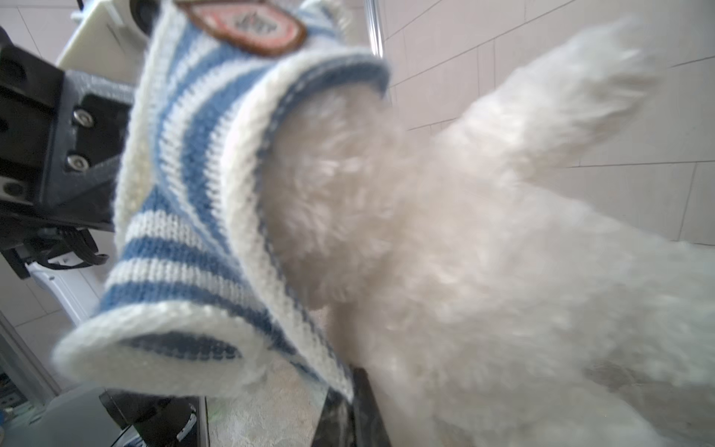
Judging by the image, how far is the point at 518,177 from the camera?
91 millimetres

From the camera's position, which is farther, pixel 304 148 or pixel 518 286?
pixel 518 286

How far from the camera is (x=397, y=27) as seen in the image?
0.718 meters

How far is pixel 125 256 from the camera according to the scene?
0.063m

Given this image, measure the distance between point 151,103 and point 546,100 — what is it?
0.119 meters

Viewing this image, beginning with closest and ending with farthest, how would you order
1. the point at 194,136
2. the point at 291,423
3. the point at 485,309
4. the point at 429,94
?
1. the point at 194,136
2. the point at 485,309
3. the point at 291,423
4. the point at 429,94

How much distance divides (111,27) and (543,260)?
0.794 feet

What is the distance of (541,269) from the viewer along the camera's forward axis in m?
0.083

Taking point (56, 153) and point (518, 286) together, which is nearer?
point (518, 286)

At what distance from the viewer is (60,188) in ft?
0.363

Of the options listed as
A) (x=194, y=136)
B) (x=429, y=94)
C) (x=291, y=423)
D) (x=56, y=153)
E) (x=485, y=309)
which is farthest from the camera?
(x=429, y=94)

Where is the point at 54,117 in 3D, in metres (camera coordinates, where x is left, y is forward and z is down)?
(0.129, 0.112, -0.052)

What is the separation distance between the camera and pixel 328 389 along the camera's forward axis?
3.16 inches

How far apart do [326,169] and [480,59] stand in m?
0.704

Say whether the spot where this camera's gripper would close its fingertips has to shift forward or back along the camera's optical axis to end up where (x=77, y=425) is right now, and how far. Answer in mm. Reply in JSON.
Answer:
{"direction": "forward", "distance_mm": 355}

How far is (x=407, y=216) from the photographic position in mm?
83

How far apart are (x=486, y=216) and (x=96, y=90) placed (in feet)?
0.530

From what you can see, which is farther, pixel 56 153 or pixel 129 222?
pixel 56 153

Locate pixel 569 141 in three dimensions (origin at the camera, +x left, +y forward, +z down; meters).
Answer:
(-0.078, 0.087, -0.032)

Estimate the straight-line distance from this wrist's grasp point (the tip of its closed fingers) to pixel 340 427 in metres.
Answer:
0.029

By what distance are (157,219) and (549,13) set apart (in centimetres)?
69.5

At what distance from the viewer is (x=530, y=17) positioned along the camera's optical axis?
1.581ft

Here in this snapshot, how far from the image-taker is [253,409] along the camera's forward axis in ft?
1.317

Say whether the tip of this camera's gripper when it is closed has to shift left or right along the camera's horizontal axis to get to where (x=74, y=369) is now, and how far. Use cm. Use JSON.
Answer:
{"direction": "left", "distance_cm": 6.9}

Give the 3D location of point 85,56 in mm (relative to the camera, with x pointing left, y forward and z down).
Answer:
(146, 141, -98)

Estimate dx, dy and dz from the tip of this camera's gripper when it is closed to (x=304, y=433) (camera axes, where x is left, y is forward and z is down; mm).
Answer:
(55, 254, 200)

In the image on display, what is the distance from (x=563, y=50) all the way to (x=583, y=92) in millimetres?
17
